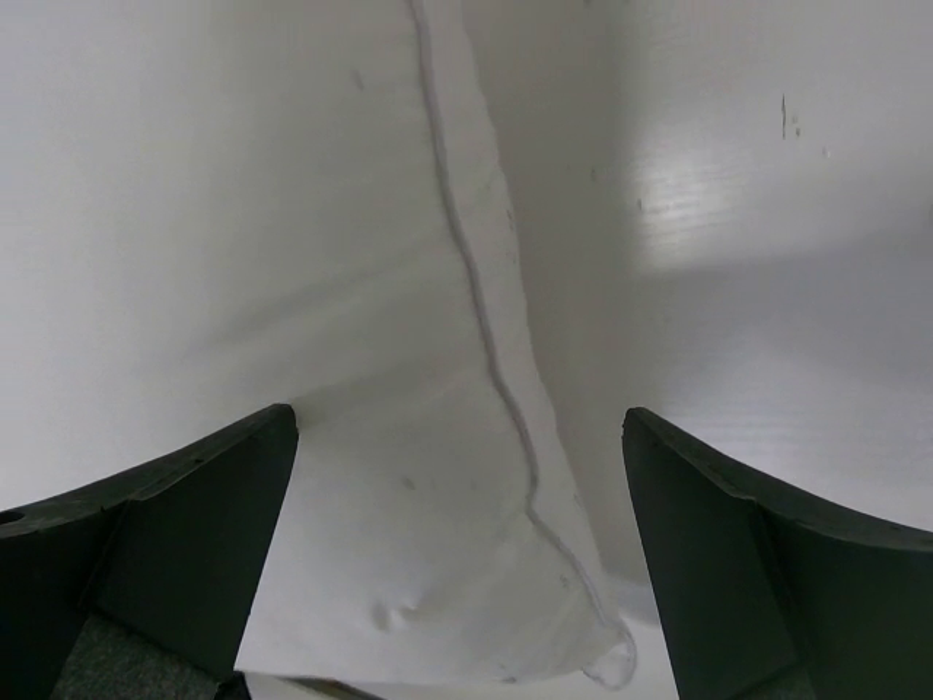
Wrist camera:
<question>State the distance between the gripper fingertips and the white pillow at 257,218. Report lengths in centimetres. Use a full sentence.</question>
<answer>Right now, the white pillow at 257,218 is 7.6 cm from the gripper tips.</answer>
